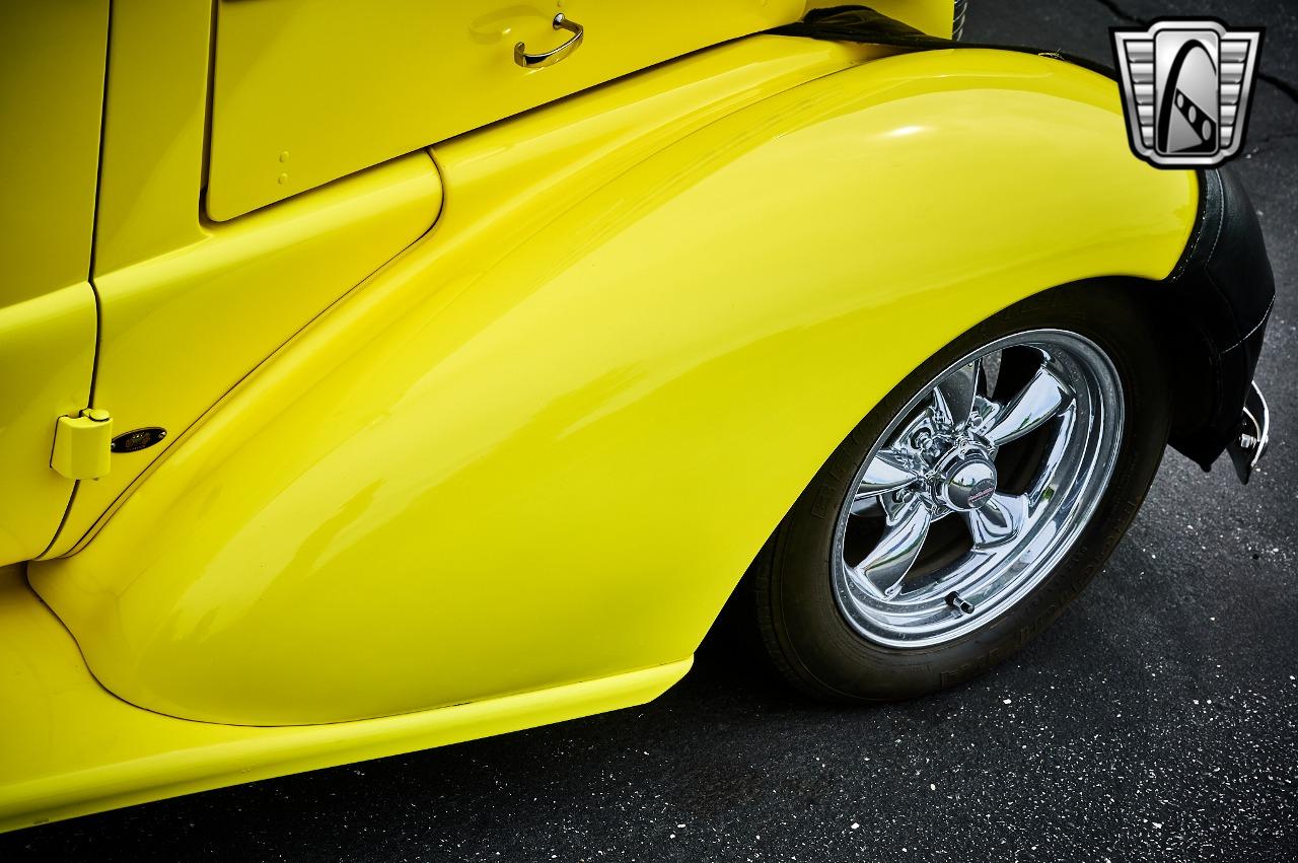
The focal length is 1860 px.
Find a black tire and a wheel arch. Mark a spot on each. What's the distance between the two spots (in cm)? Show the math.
Black tire: at (951, 662), depth ≈ 235.7 cm
Wheel arch: at (600, 392), depth ≈ 186.1 cm
Offset across the image ≈ 54.6 cm
Depth offset = 235.7 − 186.1 = 49.6 cm
Total distance = √(offset across the image² + depth offset²) = √(54.6² + 49.6²) = 73.8 cm
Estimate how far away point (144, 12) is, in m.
1.699
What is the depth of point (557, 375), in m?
1.848
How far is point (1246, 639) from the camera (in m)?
2.546
